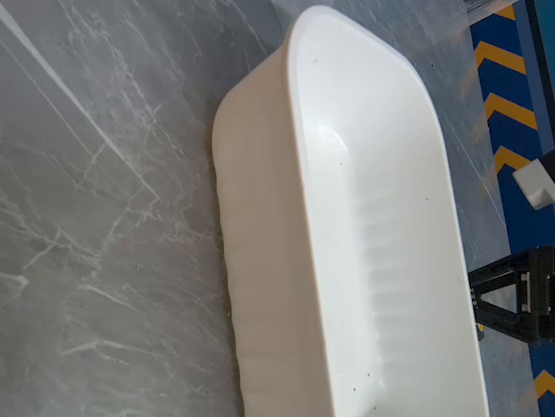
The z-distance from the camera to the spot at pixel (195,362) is 0.18 meters.
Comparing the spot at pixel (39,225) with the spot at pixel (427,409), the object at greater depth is the spot at pixel (427,409).
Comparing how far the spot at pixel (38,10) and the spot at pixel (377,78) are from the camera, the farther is the spot at pixel (377,78).
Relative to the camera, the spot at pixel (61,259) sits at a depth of 0.15 meters.
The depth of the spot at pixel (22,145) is 0.15 meters.
